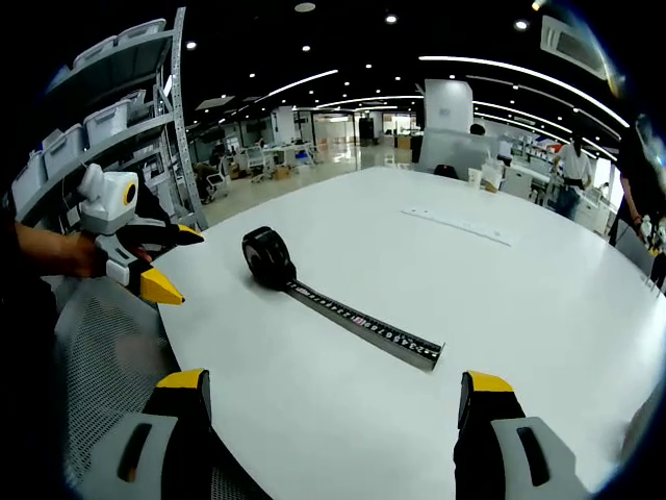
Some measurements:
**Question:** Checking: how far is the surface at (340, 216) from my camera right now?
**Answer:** Around 54.1cm

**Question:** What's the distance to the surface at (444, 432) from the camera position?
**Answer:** Around 13.9cm

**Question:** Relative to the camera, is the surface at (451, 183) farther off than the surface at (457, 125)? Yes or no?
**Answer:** No

